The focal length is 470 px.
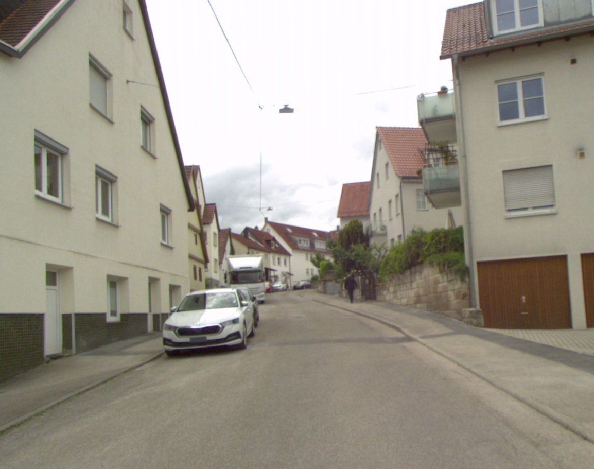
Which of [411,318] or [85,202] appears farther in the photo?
[411,318]

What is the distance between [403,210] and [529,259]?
17.4 meters

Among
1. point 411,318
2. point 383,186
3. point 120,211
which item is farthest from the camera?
point 383,186

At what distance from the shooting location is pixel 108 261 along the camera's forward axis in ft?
44.0

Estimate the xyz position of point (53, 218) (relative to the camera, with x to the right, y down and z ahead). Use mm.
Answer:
(-5214, -277, 11239)

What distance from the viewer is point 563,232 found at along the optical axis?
12.4 m

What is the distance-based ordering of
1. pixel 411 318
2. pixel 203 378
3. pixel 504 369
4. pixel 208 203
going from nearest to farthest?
pixel 504 369 → pixel 203 378 → pixel 411 318 → pixel 208 203

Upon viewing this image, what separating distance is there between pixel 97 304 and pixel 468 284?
10.1m

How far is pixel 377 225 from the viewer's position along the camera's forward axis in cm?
3399

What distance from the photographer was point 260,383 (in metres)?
7.55

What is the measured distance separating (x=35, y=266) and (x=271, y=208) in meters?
26.4

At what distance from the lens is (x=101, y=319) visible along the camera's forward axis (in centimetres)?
1275

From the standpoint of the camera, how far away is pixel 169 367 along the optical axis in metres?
9.96

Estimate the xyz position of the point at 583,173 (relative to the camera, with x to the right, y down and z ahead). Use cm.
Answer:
(812, -172, 1243)

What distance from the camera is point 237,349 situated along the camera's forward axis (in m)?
10.4

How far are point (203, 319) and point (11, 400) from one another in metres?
3.75

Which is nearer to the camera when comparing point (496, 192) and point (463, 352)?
point (463, 352)

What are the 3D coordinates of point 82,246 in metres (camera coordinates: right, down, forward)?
(-5.08, 0.37, 12.27)

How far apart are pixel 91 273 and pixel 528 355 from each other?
10.4 meters

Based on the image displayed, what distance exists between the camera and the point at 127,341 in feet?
45.7

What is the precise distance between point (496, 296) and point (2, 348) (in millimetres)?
11919

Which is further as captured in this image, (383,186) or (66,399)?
(383,186)

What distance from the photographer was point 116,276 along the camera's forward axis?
537 inches
